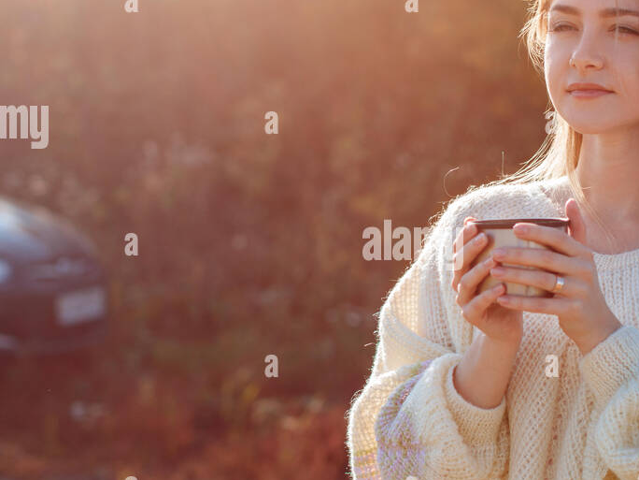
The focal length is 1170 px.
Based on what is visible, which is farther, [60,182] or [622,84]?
[60,182]

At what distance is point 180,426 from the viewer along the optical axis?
23.1ft

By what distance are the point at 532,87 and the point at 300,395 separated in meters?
3.36

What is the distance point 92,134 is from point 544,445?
981 cm

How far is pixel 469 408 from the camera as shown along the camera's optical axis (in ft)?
6.94

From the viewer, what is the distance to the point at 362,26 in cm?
1096

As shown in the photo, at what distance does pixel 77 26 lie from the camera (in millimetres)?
12087

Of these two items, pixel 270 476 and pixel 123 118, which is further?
pixel 123 118

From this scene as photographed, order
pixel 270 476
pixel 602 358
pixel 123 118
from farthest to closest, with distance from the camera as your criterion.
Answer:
pixel 123 118
pixel 270 476
pixel 602 358

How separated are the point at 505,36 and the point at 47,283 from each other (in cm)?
404

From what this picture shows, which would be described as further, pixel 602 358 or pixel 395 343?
pixel 395 343

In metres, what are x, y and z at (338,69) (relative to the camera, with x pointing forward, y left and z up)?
(11.12, -0.19, 1.59)

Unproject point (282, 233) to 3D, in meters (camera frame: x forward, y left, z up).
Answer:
(10.19, 0.31, 0.05)

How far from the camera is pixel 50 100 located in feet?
38.2

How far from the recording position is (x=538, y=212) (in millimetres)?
2365

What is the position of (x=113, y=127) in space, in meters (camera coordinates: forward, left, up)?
(11.54, 1.97, 1.07)

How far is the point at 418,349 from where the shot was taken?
2.33 metres

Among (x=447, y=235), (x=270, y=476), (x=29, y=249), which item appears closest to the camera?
(x=447, y=235)

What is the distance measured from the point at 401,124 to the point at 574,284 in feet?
28.0

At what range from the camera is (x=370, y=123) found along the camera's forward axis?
419 inches

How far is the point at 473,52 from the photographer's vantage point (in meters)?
9.53

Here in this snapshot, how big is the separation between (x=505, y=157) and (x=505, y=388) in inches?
301

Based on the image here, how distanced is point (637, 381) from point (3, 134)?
10315 millimetres
